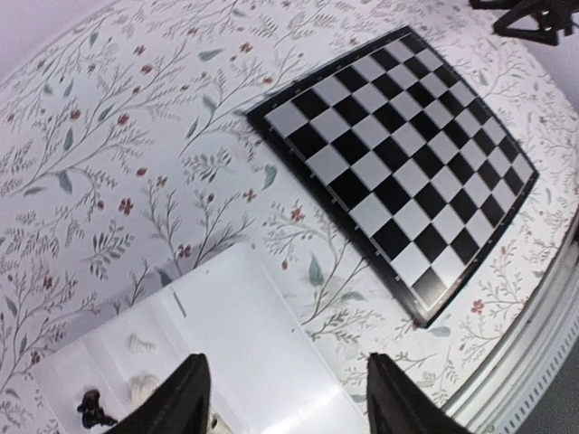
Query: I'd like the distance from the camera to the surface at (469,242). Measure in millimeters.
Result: It's about 291mm away.
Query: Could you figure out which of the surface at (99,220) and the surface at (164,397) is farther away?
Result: I'd go with the surface at (99,220).
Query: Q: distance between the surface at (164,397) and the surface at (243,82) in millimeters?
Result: 332mm or so.
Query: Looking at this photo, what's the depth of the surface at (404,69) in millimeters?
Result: Looks like 337mm.
